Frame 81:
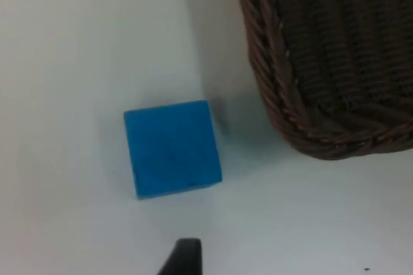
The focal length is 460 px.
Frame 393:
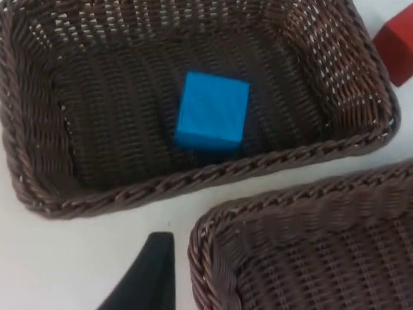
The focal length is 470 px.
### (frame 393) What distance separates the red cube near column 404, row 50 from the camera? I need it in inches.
16.4 in from the camera.

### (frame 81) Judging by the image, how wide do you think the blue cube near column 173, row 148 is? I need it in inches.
I'd estimate 1.9 in.

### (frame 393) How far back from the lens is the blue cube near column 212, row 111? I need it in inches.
13.7 in, roughly.

